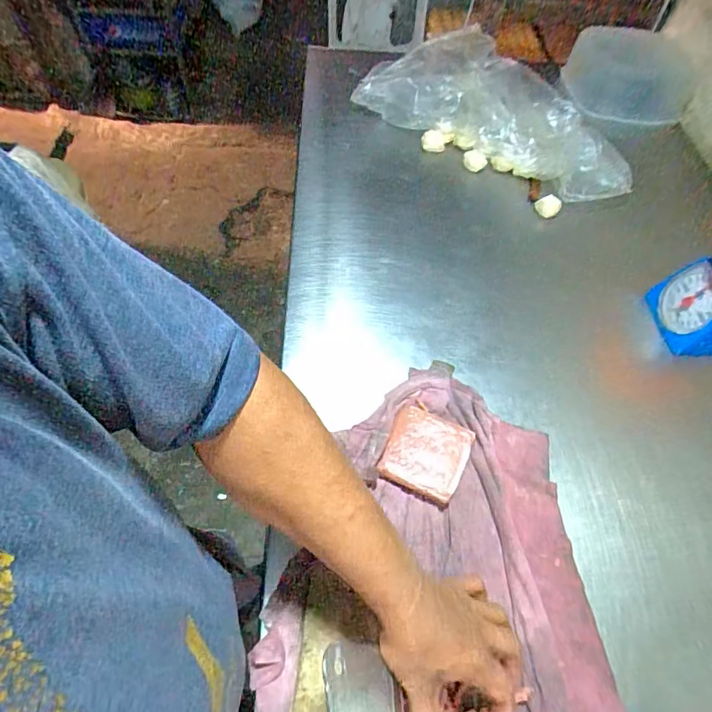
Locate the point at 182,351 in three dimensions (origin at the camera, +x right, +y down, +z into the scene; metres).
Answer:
(-0.099, -0.002, 0.267)

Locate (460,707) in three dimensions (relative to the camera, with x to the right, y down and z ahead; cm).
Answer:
(9.7, 32.8, 43.3)

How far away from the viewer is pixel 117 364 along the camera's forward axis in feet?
0.758

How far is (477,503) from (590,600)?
0.156 metres

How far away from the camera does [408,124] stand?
0.973 meters

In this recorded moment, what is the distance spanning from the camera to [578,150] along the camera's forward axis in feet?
2.735

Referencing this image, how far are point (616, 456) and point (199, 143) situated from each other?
7.232 feet

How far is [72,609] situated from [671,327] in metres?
0.825

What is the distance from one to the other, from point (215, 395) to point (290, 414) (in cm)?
5.5

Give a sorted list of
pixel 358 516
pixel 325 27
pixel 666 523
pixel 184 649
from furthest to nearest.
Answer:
pixel 325 27
pixel 666 523
pixel 358 516
pixel 184 649

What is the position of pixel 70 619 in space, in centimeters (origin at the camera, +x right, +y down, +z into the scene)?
(-11.4, 10.6, 18.7)

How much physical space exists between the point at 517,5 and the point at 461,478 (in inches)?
54.66

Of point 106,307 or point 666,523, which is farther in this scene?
point 666,523

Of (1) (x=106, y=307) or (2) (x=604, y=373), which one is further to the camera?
(2) (x=604, y=373)

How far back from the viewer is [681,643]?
1.693 feet

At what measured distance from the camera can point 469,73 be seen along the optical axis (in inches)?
36.22

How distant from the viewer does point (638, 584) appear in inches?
21.42

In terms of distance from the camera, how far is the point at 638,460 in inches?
24.78

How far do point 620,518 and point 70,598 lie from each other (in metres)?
0.608

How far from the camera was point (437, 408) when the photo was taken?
2.048 ft

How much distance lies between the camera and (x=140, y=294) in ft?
0.814

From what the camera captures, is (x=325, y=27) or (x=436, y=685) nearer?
(x=436, y=685)

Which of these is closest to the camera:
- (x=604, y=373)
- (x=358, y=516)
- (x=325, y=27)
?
(x=358, y=516)
